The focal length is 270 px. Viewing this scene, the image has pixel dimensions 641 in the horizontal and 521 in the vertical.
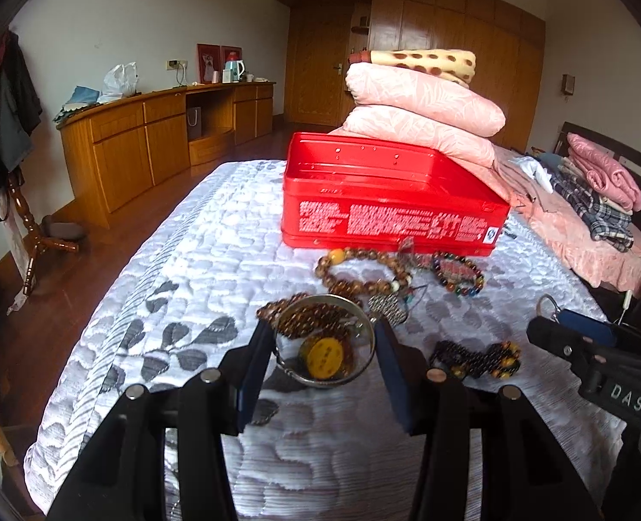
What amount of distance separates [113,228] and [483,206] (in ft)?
5.32

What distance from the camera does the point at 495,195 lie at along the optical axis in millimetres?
257

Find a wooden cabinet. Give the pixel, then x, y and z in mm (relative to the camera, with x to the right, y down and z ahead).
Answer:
(150, 138), at (-1018, -728, 1228)

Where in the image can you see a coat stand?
(17, 196)

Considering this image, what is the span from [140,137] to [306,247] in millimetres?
1531

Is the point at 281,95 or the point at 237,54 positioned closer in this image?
the point at 237,54

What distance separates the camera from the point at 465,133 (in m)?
0.84

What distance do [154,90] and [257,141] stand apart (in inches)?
49.77

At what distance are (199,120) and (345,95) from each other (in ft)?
8.06

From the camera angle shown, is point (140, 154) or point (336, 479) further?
point (140, 154)

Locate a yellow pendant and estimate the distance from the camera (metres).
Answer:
(325, 354), 0.151 metres

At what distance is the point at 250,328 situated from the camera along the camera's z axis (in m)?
0.17

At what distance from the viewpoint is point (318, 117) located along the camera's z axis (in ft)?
11.78

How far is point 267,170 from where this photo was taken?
421mm

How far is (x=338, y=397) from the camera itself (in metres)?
0.14

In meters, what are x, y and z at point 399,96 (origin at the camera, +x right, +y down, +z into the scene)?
(0.292, -0.609, 0.816)

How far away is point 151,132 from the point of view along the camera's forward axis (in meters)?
1.21

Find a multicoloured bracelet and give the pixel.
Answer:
[458, 272]

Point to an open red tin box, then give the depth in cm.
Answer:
[392, 203], 22.2 cm

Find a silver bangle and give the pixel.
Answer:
[362, 319]

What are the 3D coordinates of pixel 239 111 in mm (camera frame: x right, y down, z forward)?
(-726, -1325, 2014)

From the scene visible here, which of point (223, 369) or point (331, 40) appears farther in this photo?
point (331, 40)

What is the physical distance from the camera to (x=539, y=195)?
0.69 meters
